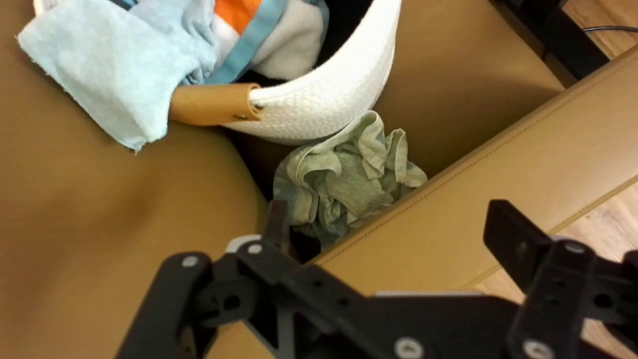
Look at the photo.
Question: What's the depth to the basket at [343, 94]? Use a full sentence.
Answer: The depth at the basket at [343, 94] is 341 millimetres.

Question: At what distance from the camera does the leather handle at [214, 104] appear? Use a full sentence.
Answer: Measured from the camera, the leather handle at [214, 104] is 294 millimetres away.

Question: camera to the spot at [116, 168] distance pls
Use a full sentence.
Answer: Seen from the camera, the spot at [116, 168] lies at a depth of 358 millimetres.

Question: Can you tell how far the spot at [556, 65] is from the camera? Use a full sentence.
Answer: Along the camera's viewing axis, the spot at [556, 65] is 1028 millimetres out.

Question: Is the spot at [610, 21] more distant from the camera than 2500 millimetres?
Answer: No

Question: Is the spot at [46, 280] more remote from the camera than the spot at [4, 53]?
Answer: No

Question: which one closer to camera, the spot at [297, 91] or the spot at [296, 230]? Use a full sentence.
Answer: Of the two, the spot at [297, 91] and the spot at [296, 230], the one nearest the camera is the spot at [297, 91].

